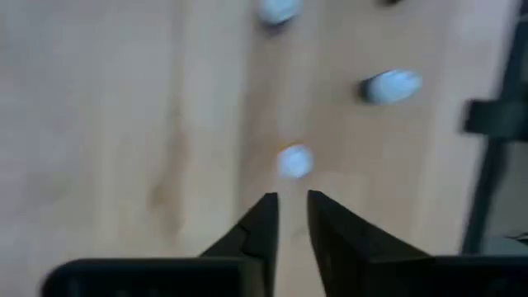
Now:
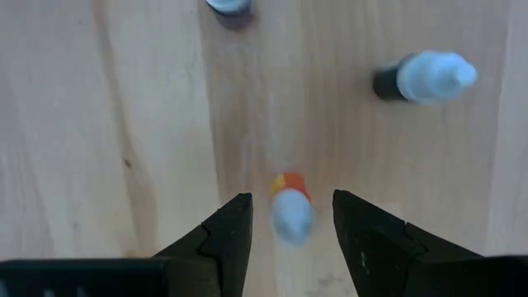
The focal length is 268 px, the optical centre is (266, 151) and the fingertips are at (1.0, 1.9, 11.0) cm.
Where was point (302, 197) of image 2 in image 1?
[301, 148]
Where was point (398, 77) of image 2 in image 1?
[368, 87]
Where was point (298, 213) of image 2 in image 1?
[298, 157]
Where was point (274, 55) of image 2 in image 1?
[294, 59]
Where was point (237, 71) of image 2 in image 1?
[267, 65]
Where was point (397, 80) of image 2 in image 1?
[367, 89]
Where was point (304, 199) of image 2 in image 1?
[303, 149]
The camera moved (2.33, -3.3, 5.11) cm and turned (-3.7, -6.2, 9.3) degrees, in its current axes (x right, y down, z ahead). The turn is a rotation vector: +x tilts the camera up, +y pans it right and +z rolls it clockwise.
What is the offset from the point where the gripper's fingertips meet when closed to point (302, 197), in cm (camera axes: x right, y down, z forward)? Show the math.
Same point in image 1: (301, 148)
Lens distortion: small
Corrected for the turn = (301, 148) rotated by (3.7, 6.2, -9.3) degrees = (329, 122)
Disparity in y = 122 − 197 = -75 px
Pixels from centre = 122 − 151 = -29 px
Depth = (focal length × move down − pixels from centre × move ahead) / disparity = (268 × (-3.3) − (-29) × 5.11) / (-75) = (-884.4 − (-148.19)) / (-75) = -736.21 / (-75) = 9.8 cm
Right of the camera = (x − centre x) × depth / focal length = (302 − 266) × 9.8 / 268 = 1.3 cm
Down from the camera = (y − centre y) × depth / focal length = (197 − 151) × 9.8 / 268 = 1.7 cm
Offset = (right, down, depth) − fingertips = (1.3, 1.7, 9.8) − (1.0, 1.9, 11.0) = (0.3, -0.2, -1.2) cm
Would closing now pinch that exact spot? yes
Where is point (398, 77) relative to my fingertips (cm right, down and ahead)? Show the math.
Same point in image 1: (368, 87)
Lens distortion: small
Corrected for the turn = (368, 87) rotated by (3.7, 6.2, -9.3) degrees = (391, 46)
Disparity in y = 46 − 77 = -31 px
Pixels from centre = 46 − 151 = -105 px
Depth = (focal length × move down − pixels from centre × move ahead) / disparity = (268 × (-3.3) − (-105) × 5.11) / (-31) = (-884.4 − (-536.55)) / (-31) = -347.85 / (-31) = 11.2 cm
Right of the camera = (x − centre x) × depth / focal length = (398 − 266) × 11.2 / 268 = 5.5 cm
Down from the camera = (y − centre y) × depth / focal length = (77 − 151) × 11.2 / 268 = -3.1 cm
Offset = (right, down, depth) − fingertips = (5.5, -3.1, 11.2) − (1.0, 1.9, 11.0) = (4.5, -5.0, 0.2) cm
Would closing now pinch that exact spot? no
